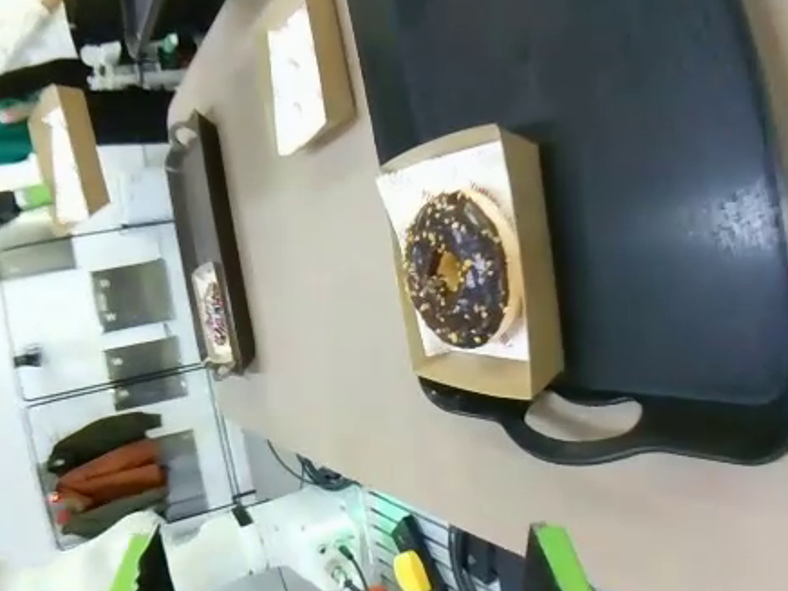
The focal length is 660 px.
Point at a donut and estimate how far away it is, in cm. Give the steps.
Pixel: (461, 255)
Opposite edges: (448, 192), (476, 345)
Size in pixels = √((476 − 448)² + (345 − 192)²) = 156 px
Physical size ≈ 9.1 cm
Depth = focal length × physical size / size in pixels = 660 × 9.1 / 156 = 38.5 cm
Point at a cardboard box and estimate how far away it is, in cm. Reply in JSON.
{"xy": [64, 140], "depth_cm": 61.0}
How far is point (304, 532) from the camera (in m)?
1.046
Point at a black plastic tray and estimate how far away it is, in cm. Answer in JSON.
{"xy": [590, 31], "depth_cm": 27.7}
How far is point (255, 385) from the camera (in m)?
0.947
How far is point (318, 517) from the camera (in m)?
1.058
